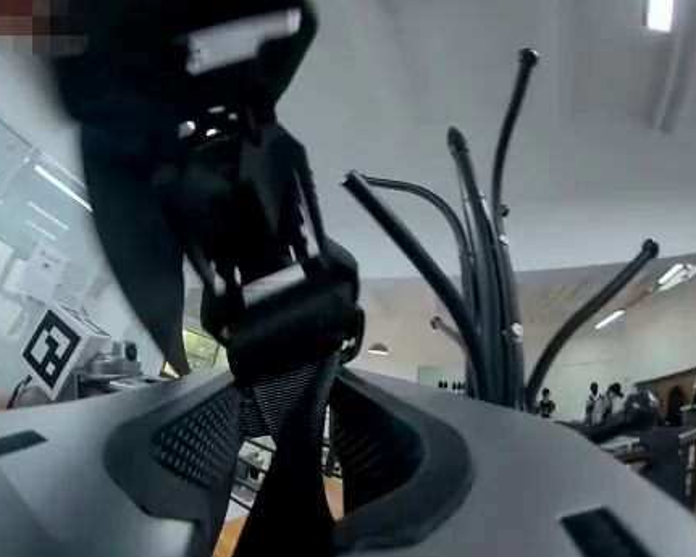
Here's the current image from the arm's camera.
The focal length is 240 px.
point (430,217) or point (475,247) farther away: Point (430,217).
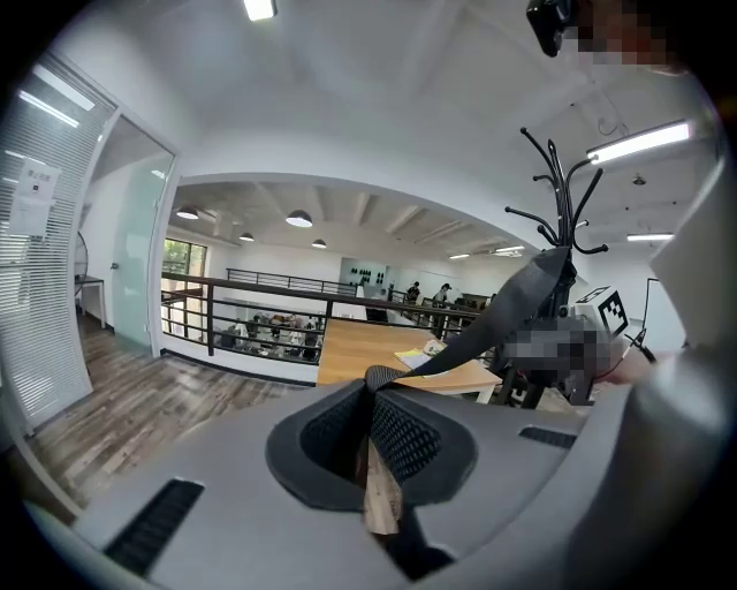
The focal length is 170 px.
point (448,262) or point (226,368) farther away: Point (448,262).
